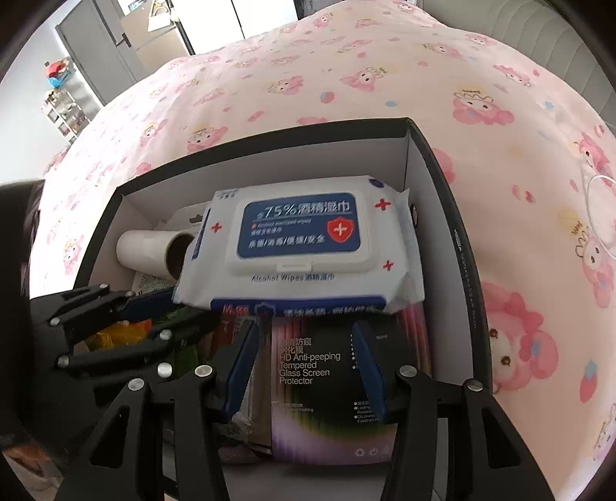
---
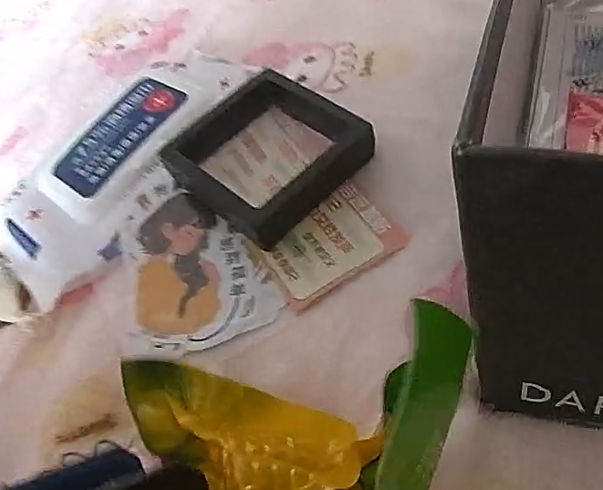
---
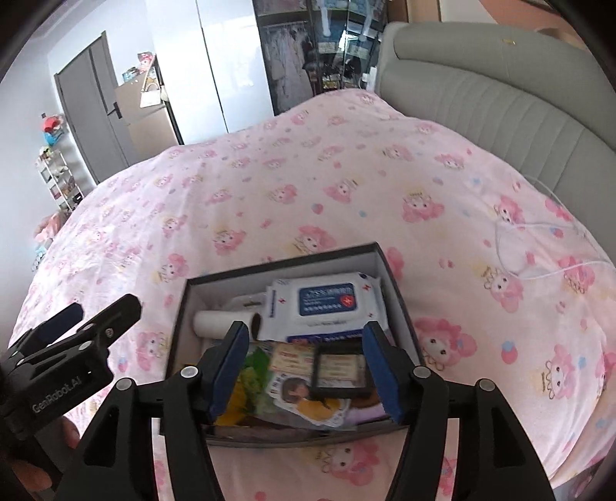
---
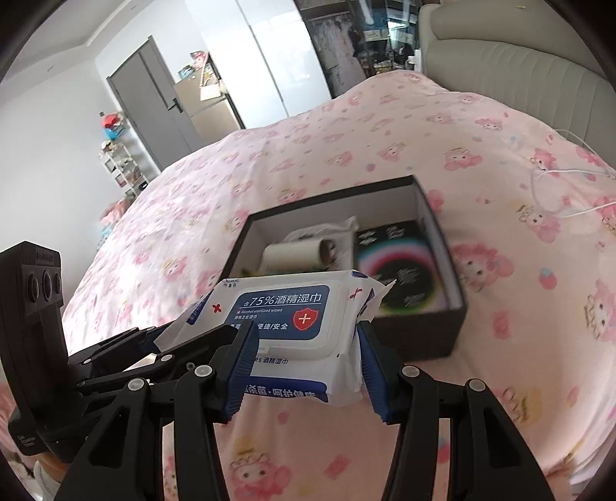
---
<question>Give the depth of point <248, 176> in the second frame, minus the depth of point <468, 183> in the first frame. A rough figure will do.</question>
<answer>0.09 metres</answer>
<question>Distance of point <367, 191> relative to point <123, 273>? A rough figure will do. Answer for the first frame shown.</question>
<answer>Approximately 0.26 metres</answer>
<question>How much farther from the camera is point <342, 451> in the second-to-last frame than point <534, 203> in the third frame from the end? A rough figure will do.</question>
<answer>0.12 metres</answer>
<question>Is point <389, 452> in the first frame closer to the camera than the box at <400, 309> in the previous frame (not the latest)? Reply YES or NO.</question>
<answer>YES</answer>
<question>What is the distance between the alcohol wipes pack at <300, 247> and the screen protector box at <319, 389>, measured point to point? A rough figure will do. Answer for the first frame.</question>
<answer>Approximately 0.09 metres</answer>
